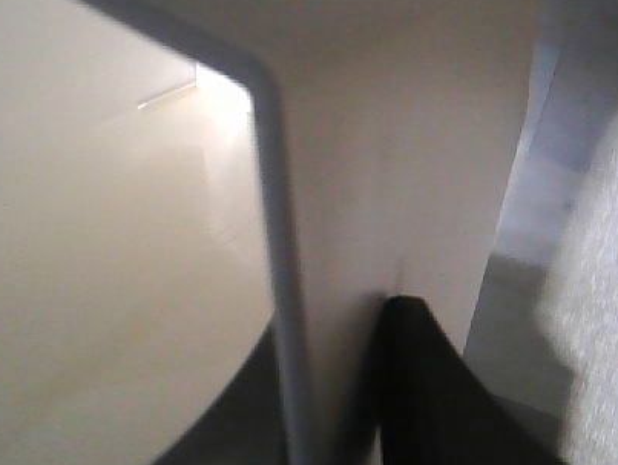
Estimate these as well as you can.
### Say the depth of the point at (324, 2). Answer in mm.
Measured from the camera, the point at (324, 2) is 82 millimetres away.

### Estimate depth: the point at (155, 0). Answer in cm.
In this image, the depth of the point at (155, 0) is roughly 6.9 centimetres.

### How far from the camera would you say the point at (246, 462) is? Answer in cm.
Looking through the camera, the point at (246, 462) is about 7.6 centimetres away.

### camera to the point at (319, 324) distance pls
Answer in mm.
The point at (319, 324) appears at a camera distance of 92 millimetres.

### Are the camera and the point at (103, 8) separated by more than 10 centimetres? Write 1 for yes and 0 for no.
0

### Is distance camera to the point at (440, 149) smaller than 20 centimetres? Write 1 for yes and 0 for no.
1

